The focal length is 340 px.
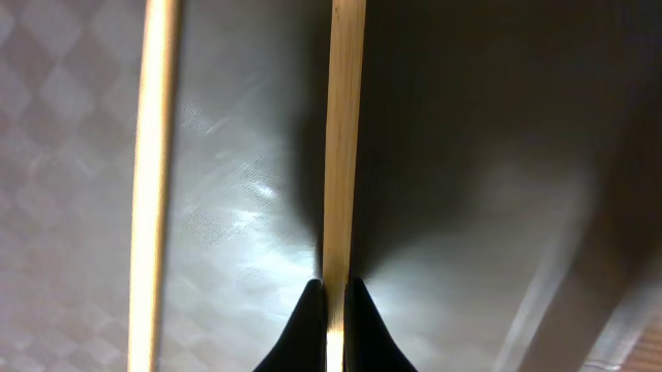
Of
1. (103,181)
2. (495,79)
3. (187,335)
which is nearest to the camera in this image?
(495,79)

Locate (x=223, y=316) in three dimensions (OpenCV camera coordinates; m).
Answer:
(-0.035, 0.045, 0.113)

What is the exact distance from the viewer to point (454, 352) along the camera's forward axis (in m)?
0.107

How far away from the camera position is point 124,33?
8.0cm

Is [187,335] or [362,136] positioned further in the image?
[187,335]

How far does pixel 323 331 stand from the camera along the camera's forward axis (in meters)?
0.070

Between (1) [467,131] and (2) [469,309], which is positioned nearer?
(1) [467,131]

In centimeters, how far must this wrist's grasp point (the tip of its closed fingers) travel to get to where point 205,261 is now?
4.1

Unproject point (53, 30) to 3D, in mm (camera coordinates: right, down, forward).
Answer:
(-68, -38, 82)

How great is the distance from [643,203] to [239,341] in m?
0.125

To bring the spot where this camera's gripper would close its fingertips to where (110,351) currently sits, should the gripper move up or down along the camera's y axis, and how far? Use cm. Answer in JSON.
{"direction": "down", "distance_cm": 2.9}

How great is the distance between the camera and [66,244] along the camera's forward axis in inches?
4.28

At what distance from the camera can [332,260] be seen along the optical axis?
9.7cm

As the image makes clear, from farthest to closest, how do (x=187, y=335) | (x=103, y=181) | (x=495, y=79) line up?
(x=187, y=335), (x=103, y=181), (x=495, y=79)

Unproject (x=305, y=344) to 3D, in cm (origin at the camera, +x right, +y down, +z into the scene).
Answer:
(-0.4, 3.0, 6.3)

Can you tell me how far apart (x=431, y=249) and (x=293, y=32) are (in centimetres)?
6.6

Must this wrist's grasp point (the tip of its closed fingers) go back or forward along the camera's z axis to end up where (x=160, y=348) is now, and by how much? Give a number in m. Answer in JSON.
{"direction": "forward", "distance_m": 0.028}

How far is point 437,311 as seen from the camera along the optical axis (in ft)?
0.332

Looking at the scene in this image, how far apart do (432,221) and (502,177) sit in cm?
2.0

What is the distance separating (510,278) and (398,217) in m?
0.037

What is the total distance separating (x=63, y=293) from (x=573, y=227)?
0.163 metres

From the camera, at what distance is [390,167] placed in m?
0.084

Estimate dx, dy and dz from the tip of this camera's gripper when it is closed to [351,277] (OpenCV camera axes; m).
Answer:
(0.007, -0.008, 0.003)

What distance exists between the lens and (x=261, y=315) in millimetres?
110

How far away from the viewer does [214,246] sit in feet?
0.333

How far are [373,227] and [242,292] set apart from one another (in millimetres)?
49
